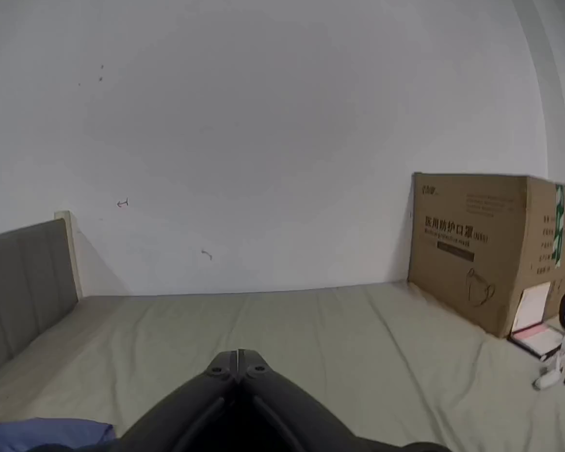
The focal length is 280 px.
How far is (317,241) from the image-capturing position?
3.716ft

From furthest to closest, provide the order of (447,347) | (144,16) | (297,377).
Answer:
(144,16) → (447,347) → (297,377)

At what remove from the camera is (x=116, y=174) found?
37.23 inches

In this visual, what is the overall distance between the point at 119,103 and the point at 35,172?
50.6cm

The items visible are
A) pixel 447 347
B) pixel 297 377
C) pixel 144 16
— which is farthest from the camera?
pixel 144 16

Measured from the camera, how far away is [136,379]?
0.51 meters

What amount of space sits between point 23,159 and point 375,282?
171.9 centimetres

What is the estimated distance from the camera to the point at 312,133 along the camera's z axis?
41.91 inches

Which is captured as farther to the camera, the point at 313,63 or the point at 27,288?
the point at 313,63

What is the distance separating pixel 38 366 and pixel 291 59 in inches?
53.58

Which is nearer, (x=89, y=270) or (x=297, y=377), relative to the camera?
(x=297, y=377)

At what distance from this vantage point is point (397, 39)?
106.6 centimetres

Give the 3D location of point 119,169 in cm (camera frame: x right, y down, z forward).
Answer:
(-63.4, -23.4, 94.6)

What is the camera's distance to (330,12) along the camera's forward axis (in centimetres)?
99.6

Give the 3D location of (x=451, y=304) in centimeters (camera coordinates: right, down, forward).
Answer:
(67.6, 29.3, 94.1)

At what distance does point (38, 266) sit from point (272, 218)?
889 millimetres

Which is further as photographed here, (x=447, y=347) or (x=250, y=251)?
(x=250, y=251)

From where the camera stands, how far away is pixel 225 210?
3.433 feet

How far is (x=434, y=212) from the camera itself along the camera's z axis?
1.08 meters

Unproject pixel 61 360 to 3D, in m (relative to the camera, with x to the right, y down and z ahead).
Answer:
(-0.578, 0.362, 0.512)

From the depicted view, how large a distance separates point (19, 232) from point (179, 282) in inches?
25.59

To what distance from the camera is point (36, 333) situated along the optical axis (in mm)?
591

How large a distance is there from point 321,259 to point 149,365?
0.78 metres
